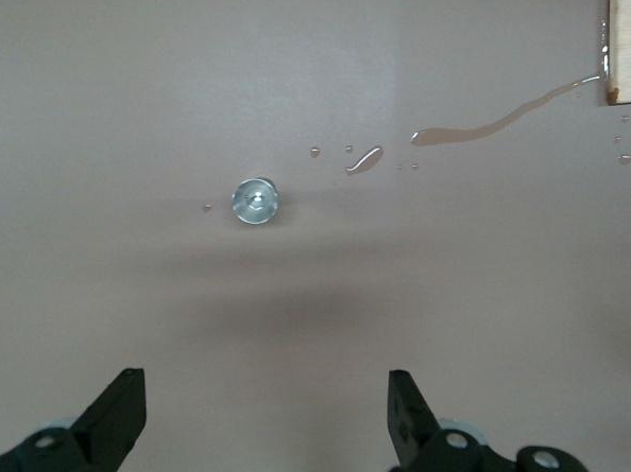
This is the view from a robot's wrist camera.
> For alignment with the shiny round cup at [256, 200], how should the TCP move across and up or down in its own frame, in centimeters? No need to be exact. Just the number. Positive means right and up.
(-4, 6)
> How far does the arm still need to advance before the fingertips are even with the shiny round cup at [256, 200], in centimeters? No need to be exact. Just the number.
39
